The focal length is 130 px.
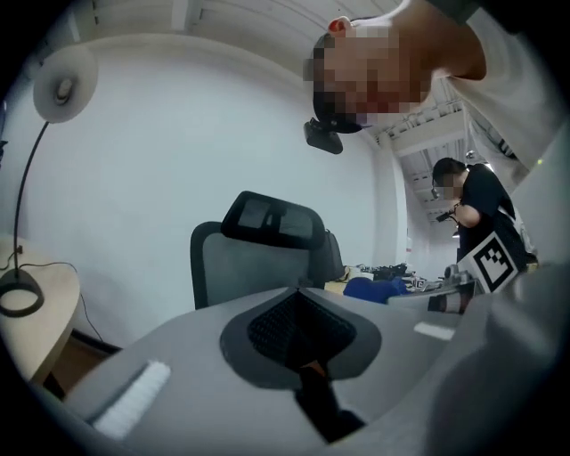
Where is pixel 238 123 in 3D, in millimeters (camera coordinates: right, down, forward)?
(-354, -762, 819)

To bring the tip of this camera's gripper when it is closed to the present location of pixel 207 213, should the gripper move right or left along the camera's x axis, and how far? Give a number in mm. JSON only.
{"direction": "left", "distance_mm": 465}

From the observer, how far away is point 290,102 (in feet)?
3.410

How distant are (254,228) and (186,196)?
21.95 inches

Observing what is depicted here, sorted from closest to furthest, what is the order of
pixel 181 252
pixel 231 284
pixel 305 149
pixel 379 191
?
pixel 231 284 < pixel 181 252 < pixel 305 149 < pixel 379 191

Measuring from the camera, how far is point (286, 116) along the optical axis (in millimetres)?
1005

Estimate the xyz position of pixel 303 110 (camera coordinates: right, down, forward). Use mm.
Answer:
(170, -1160, 1098)

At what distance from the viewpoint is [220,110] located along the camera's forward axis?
0.760 metres

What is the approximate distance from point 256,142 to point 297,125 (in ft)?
1.569

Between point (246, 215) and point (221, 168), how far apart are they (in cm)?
56.3

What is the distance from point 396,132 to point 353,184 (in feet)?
4.538

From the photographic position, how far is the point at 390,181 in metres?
1.369

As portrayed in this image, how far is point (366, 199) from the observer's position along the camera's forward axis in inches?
54.59

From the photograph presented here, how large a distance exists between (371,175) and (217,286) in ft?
6.356

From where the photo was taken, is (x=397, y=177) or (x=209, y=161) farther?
(x=397, y=177)

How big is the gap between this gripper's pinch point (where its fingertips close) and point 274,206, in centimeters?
36.6

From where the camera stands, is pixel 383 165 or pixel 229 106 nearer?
pixel 229 106

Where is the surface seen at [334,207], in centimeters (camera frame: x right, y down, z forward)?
(42.6, -16.3, 114.5)

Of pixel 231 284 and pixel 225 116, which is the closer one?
pixel 231 284

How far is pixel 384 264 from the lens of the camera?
1212 mm

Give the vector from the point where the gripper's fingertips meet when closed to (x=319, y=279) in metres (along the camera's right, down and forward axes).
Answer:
(0.132, 0.172, 0.431)

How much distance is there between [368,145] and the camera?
1.576 meters

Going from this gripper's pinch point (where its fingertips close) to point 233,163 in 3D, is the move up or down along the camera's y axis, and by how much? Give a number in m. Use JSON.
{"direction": "up", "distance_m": 0.467}

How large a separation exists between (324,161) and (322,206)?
43.7 cm

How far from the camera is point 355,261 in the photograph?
4.032ft

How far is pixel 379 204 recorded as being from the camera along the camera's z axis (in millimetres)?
1423

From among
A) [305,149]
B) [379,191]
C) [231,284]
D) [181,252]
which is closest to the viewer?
[231,284]
